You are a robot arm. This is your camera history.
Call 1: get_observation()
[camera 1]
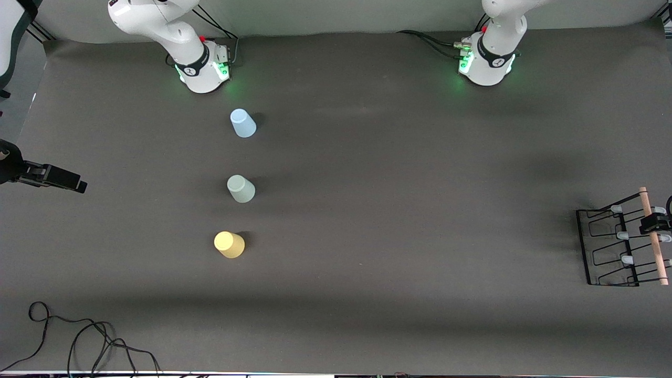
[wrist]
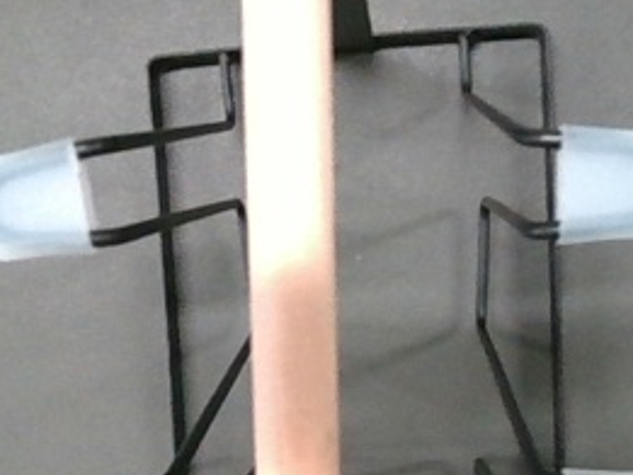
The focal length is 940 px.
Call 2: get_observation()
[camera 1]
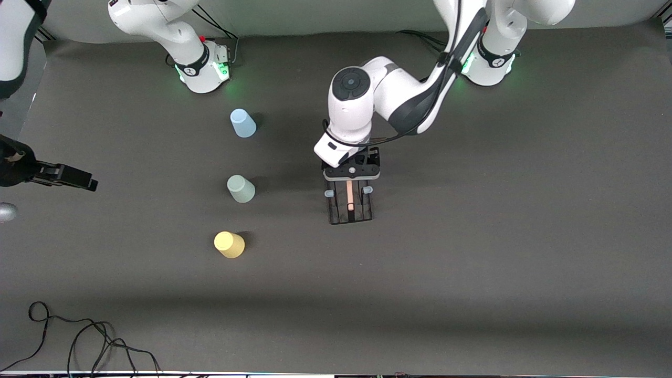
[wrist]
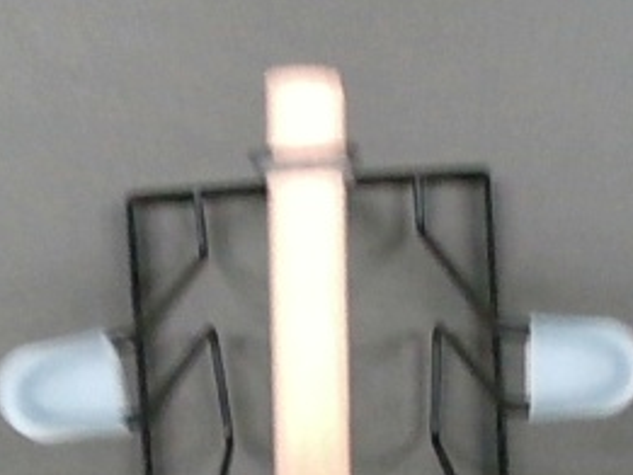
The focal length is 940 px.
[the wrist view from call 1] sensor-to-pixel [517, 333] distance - 0.32 m
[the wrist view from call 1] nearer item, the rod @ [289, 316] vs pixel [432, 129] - The rod @ [289, 316]
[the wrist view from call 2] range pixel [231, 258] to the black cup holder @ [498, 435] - 0.12 m
